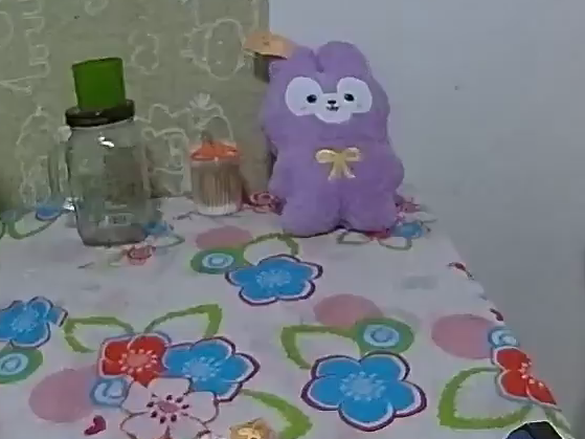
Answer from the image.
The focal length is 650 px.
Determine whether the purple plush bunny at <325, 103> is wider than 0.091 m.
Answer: yes
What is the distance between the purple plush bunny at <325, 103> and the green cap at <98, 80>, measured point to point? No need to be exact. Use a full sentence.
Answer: The 3D distance between the purple plush bunny at <325, 103> and the green cap at <98, 80> comes to 0.23 m.
